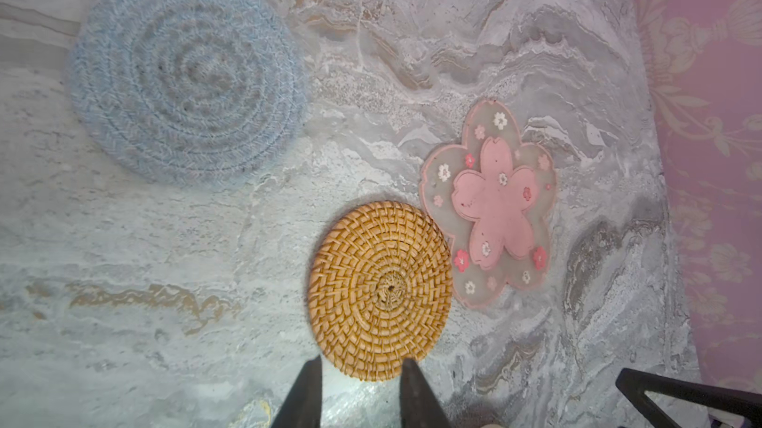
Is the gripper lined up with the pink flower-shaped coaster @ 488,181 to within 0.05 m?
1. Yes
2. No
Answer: 2
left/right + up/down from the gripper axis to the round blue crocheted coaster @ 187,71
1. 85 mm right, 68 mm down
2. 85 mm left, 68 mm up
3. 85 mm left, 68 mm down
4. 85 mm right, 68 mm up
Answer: 2
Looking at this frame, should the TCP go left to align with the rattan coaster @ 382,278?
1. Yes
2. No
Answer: 2
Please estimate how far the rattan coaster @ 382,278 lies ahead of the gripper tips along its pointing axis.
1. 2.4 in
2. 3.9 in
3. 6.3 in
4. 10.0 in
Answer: 2
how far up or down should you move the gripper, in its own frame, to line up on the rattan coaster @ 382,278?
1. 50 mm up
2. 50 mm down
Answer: 2
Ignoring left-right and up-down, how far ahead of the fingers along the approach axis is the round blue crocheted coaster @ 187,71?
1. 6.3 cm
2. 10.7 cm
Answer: 2
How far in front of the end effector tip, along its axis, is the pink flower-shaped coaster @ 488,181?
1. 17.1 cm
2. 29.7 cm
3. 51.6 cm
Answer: 1
